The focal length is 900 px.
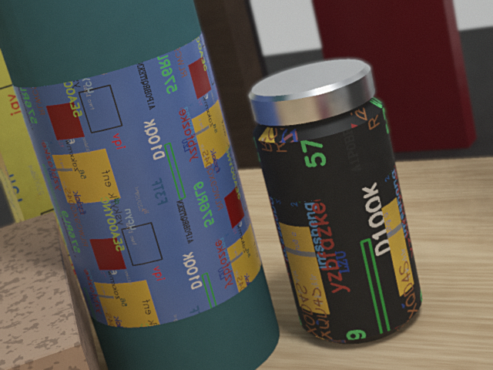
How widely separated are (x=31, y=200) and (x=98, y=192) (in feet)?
0.644

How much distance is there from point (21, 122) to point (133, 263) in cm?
19.7

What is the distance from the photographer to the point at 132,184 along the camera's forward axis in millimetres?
383

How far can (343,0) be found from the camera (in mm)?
3240

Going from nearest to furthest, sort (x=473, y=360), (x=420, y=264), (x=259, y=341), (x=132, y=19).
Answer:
1. (x=132, y=19)
2. (x=473, y=360)
3. (x=259, y=341)
4. (x=420, y=264)

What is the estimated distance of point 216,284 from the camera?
1.333ft

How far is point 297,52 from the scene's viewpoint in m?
5.605

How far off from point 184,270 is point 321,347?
0.267 ft

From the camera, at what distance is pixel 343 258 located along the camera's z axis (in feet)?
1.328

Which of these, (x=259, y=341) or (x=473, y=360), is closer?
(x=473, y=360)

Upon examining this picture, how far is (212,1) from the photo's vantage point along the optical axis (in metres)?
2.243

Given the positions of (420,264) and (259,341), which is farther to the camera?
(420,264)

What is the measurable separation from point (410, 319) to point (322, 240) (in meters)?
0.068

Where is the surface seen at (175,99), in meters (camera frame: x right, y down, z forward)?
(-0.030, -0.036, 0.382)

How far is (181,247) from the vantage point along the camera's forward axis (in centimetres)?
39.5

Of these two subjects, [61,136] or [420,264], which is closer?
[61,136]

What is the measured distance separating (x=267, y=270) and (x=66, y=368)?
196mm

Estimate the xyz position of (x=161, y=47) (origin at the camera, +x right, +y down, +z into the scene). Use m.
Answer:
(-0.035, -0.057, 0.375)

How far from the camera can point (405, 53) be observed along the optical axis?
10.514 ft

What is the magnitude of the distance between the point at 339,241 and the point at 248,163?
199.0 cm

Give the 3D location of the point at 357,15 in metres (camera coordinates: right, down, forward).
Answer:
(0.396, -0.608, 3.236)

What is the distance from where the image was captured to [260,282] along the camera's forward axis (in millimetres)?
433

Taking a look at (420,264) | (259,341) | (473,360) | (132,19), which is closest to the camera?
(132,19)
